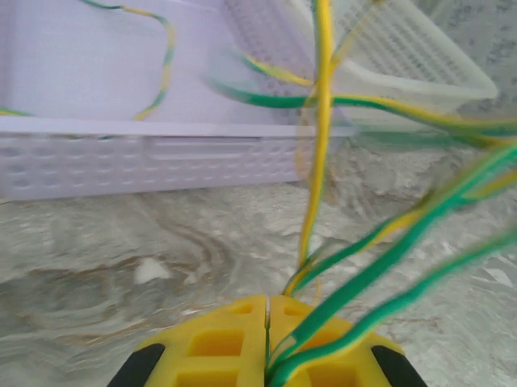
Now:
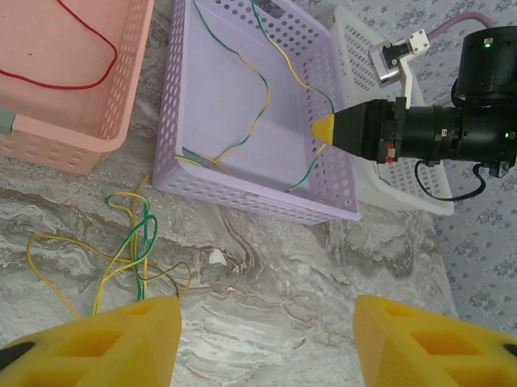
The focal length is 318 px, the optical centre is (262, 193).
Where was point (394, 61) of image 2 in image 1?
out of view
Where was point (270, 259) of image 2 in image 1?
[248, 245]
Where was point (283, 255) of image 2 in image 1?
[270, 234]
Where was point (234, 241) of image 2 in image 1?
[177, 237]
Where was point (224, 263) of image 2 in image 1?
[166, 275]
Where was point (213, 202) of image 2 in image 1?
[122, 192]
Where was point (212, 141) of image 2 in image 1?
[108, 115]
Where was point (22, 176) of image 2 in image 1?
out of view
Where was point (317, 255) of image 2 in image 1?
[326, 217]
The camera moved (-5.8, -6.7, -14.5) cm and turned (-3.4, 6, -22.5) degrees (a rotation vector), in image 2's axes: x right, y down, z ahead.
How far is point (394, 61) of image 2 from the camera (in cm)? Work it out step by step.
In image 1: out of view, so can't triangulate
Estimated depth ≈ 32.9 cm
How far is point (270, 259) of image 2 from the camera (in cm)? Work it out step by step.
In image 1: (248, 245)
Lens distortion: small
Corrected for the turn = (248, 245) rotated by (3.4, -6, 22.5) degrees = (200, 211)
Disparity in x = 200 - 270 = -70 px
Pixels from centre = 200 - 262 = -62 px
Depth = (focal length * move right - pixels from centre * move ahead) / disparity = (318 * (-5.8) - (-62) * (-14.5)) / (-70) = (-1844.4 - 899) / (-70) = -2743.4 / (-70) = 39.2 cm
